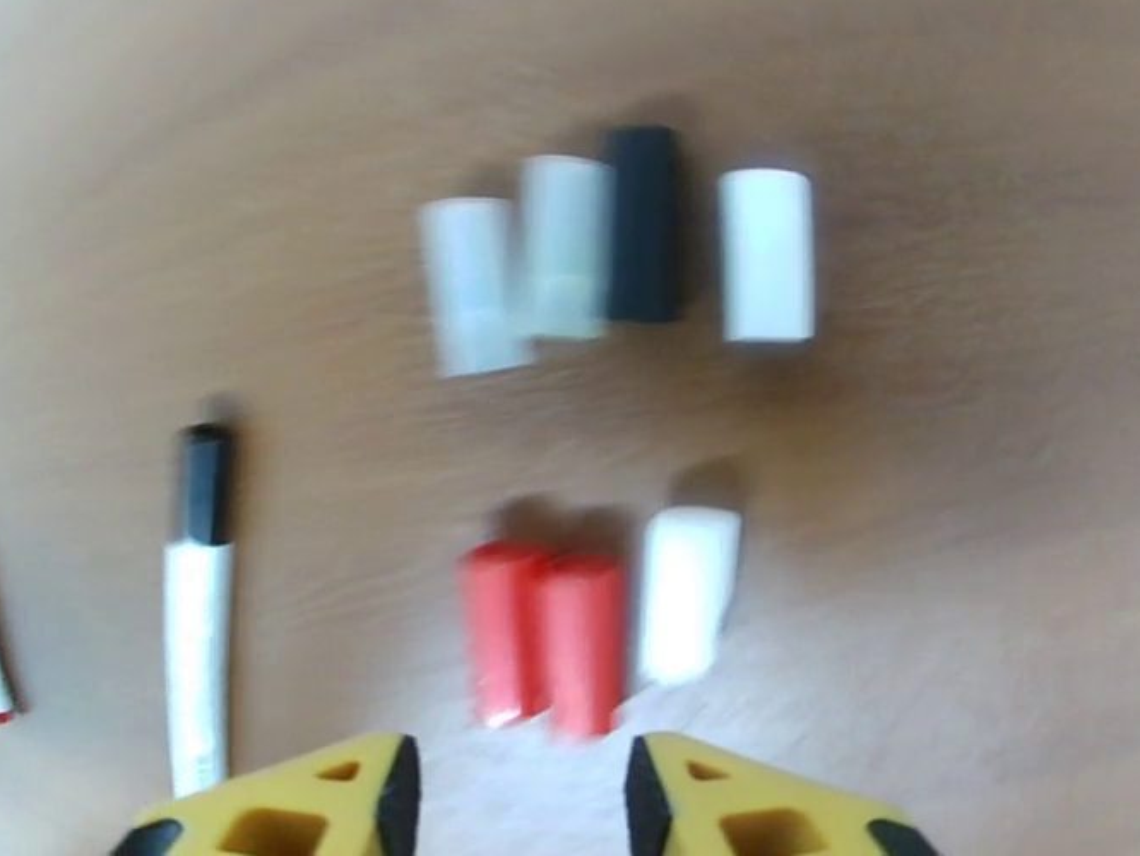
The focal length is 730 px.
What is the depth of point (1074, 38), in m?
0.108
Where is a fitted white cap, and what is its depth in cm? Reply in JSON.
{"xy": [688, 540], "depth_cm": 13.5}
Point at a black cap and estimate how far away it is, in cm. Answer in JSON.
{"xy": [641, 153], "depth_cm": 13.3}
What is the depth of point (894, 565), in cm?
13.2
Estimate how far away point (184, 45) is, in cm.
18.9
